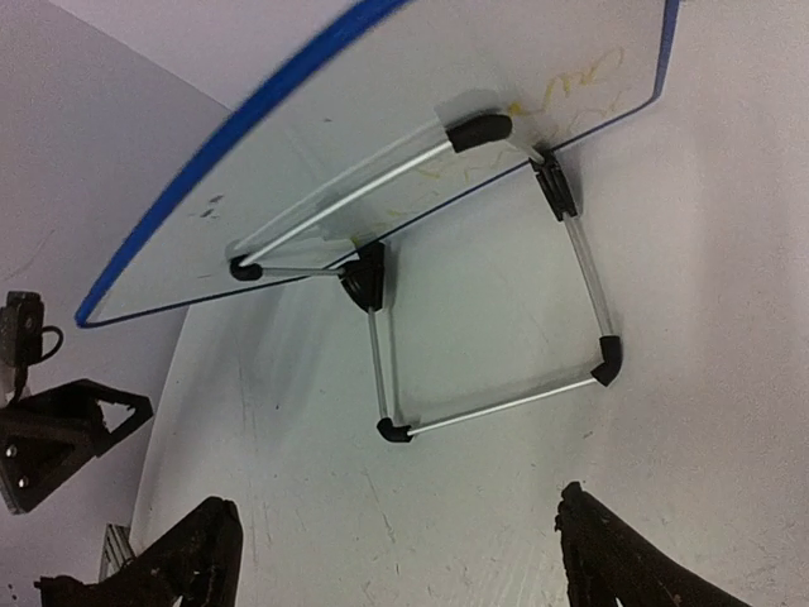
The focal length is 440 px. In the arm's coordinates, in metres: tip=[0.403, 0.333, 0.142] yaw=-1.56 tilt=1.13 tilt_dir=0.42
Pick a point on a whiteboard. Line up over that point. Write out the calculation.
Whiteboard: pixel (369, 95)
Going straight down, the gripper lands at: (582, 512)
Gap right in the image ≈ 0.017 m (as if seen from straight overhead; perspective puts the point's pixel left of the landing spot)
Gap up in the image ≈ 0.104 m
Image right, in the arm's axes = (cos(yaw), sin(yaw)) = (cos(-1.56), sin(-1.56)) = (0.011, -1.000)
Image up, in the arm's axes = (-sin(yaw), cos(yaw)) = (1.000, 0.011)
Move = gap right × image right + gap up × image up = 0.017 × (0.011, -1.000) + 0.104 × (1.000, 0.011) = (0.104, -0.016) m
Goal = tip + move = (0.403, 0.333) + (0.104, -0.016) = (0.507, 0.317) m
Length of the move = √(0.104² + (-0.016)²) = 0.105 m
Lined up before the move (within 0.02 m)? 0.105 ≥ 0.02, so no
